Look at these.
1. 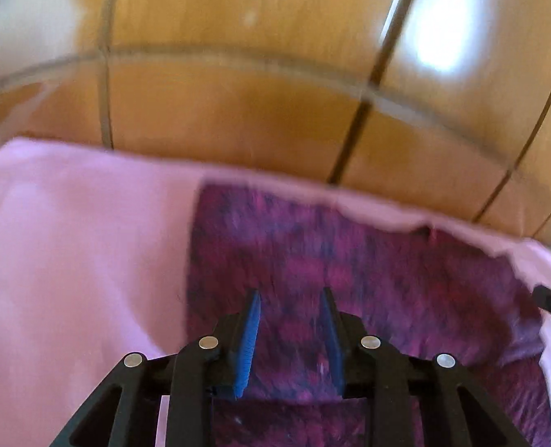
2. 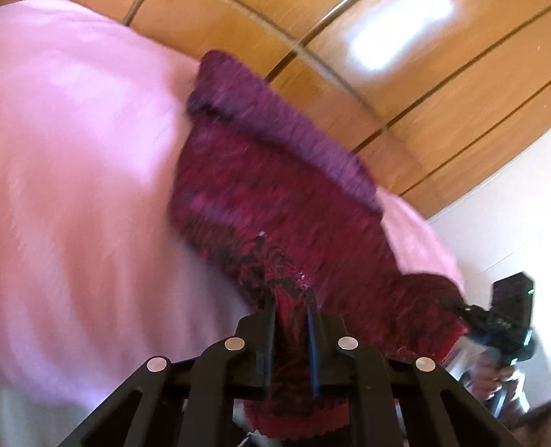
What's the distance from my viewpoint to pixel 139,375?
5.8 centimeters.

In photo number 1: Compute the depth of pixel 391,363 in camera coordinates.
6.3 centimeters.

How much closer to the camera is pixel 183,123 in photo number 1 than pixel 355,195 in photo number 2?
6.4 centimeters.

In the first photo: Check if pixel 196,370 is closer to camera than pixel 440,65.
Yes.

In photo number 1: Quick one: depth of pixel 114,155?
32.6 centimeters.

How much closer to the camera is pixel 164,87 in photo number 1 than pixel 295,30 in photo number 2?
16.9 centimeters.

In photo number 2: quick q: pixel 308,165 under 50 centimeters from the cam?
Yes.

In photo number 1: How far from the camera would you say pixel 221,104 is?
30.9 centimeters.

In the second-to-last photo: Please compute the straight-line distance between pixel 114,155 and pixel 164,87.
13.4 centimeters.

